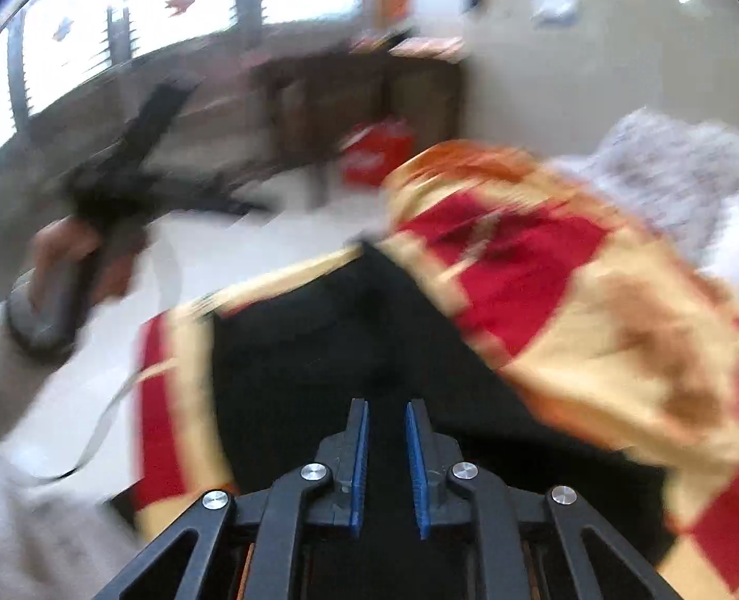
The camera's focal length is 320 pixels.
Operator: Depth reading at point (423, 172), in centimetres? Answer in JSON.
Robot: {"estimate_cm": 55.7}
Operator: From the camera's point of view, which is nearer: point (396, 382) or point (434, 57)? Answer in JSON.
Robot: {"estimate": "point (396, 382)"}
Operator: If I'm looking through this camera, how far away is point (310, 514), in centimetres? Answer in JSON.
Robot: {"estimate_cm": 6.1}
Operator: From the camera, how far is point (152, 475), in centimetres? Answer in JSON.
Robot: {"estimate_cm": 19.3}
